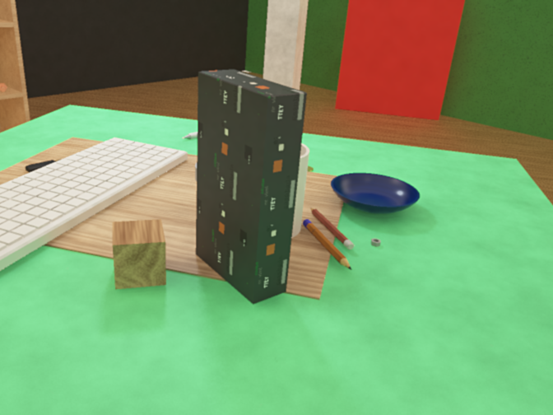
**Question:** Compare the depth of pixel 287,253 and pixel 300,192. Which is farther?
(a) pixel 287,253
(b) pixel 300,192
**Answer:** (b)

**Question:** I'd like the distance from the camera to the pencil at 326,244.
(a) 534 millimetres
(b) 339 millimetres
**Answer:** (a)

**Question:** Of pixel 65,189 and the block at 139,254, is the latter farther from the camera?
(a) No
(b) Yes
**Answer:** (a)

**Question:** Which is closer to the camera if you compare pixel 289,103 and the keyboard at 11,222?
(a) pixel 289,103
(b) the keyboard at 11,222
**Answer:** (a)

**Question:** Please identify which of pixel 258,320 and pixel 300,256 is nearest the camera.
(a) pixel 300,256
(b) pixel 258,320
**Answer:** (b)

